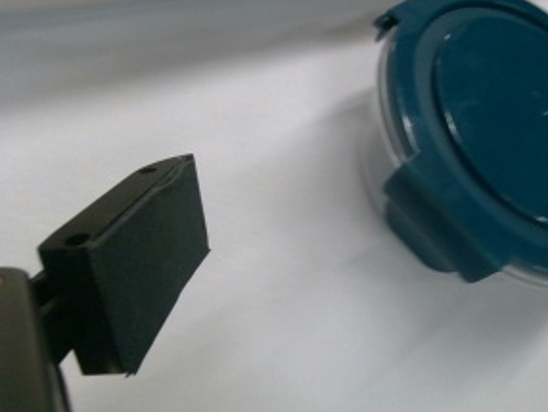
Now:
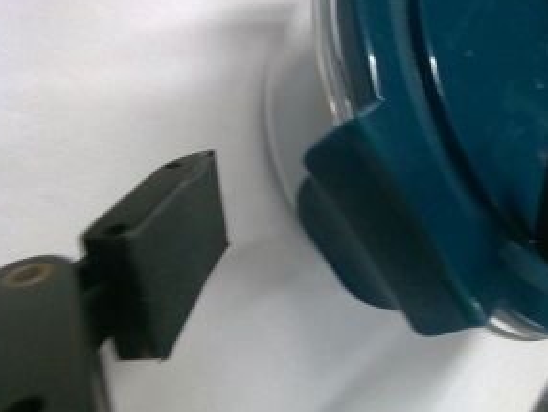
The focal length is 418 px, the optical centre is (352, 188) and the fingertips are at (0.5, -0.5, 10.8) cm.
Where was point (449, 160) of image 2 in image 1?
[469, 175]
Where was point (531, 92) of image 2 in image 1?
[541, 119]
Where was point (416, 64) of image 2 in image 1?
[440, 125]
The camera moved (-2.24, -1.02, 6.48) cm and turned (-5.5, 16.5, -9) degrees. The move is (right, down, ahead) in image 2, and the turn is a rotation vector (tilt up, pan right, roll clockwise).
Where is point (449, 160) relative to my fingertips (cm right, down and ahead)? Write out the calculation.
In image 1: (469, 175)
Lens distortion: small
With the camera's turn undone = (469, 175) rotated by (5.5, -16.5, 9) degrees = (350, 144)
Parallax in x = 350 − 449 = -99 px
Pixels from centre = 350 − 352 = -2 px
Depth = (focal length × move right − pixels from centre × move ahead) ÷ parallax = (418 × (-2.24) − (-2) × 6.48) ÷ (-99) = (-936.32 − (-12.96)) ÷ (-99) = -923.36 ÷ (-99) = 9.3 cm
Right of the camera = (x − centre x) × depth ÷ focal length = (449 − 352) × 9.3 ÷ 418 = 2.2 cm
Down from the camera = (y − centre y) × depth ÷ focal length = (160 − 188) × 9.3 ÷ 418 = -0.6 cm
From the fingertips = (right, down, depth) − fingertips = (2.2, -0.6, 9.3) − (0.5, -0.5, 10.8) = (1.7, -0.1, -1.5) cm
Between the fingers? yes
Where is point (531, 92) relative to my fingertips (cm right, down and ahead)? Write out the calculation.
In image 1: (541, 119)
Lens distortion: small
With the camera's turn undone = (541, 119) rotated by (5.5, -16.5, 9) degrees = (422, 104)
Parallax in x = 422 − 531 = -109 px
Pixels from centre = 422 − 352 = 70 px
Depth = (focal length × move right − pixels from centre × move ahead) ÷ parallax = (418 × (-2.24) − 70 × 6.48) ÷ (-109) = (-936.32 − 453.6) ÷ (-109) = -1389.92 ÷ (-109) = 12.8 cm
Right of the camera = (x − centre x) × depth ÷ focal length = (531 − 352) × 12.8 ÷ 418 = 5.5 cm
Down from the camera = (y − centre y) × depth ÷ focal length = (92 − 188) × 12.8 ÷ 418 = -2.9 cm
From the fingertips = (right, down, depth) − fingertips = (5.5, -2.9, 12.8) − (0.5, -0.5, 10.8) = (5.0, -2.4, 2.0) cm
Between the fingers? no
